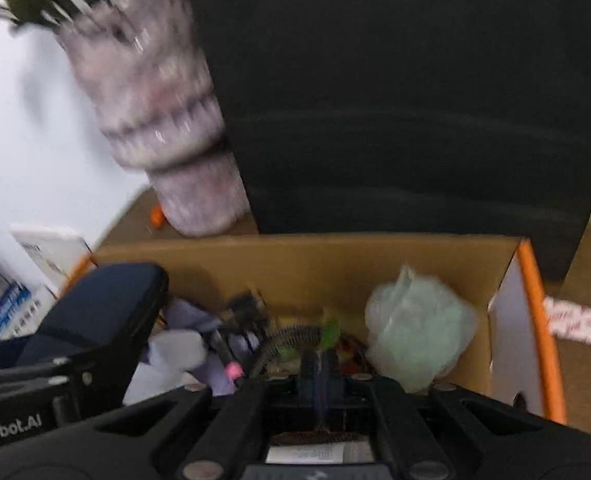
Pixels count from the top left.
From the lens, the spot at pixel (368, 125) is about 9 in away.
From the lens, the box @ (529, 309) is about 6 in away.
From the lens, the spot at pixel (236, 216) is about 15 in away.
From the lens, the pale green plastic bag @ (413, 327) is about 8 in away.
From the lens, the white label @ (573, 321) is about 8 in away.
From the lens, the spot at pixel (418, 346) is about 7 in away.
